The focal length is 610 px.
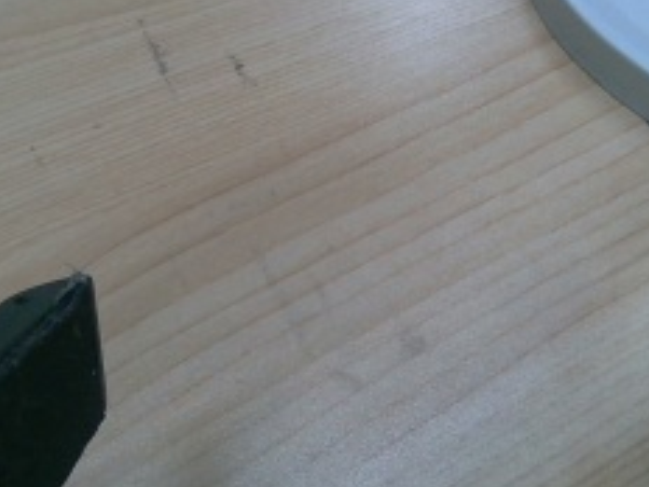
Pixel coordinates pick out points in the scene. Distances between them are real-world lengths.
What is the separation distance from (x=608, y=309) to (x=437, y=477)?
0.054 m

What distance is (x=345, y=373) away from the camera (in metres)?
0.131

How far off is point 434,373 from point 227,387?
4.5 cm

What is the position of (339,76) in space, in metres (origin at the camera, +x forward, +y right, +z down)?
(0.181, 0.004, -0.049)

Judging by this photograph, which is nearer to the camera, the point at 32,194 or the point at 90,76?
the point at 32,194

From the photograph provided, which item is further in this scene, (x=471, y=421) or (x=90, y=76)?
(x=90, y=76)

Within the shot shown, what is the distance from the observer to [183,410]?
12.8 centimetres

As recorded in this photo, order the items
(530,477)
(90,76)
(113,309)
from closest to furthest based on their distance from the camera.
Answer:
(530,477), (113,309), (90,76)

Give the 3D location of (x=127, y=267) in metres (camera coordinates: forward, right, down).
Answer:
(0.149, -0.049, 0.006)

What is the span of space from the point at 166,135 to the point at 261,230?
0.045 metres

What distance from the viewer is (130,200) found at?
16.1 cm

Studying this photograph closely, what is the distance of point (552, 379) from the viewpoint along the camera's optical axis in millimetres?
127

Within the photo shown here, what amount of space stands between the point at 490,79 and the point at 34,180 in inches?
5.17

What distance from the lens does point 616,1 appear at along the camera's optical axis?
0.575ft

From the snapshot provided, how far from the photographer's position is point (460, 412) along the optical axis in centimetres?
12.4

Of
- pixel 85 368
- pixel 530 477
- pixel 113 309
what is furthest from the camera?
pixel 113 309

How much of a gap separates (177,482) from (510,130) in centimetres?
12.1

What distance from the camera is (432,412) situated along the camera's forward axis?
0.409ft

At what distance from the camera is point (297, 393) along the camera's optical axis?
0.129m

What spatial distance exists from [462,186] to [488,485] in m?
0.073

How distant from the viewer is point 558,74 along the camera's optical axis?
0.176 metres

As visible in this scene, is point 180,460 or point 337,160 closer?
point 180,460

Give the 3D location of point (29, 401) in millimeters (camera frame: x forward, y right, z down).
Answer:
(69, -34, 18)
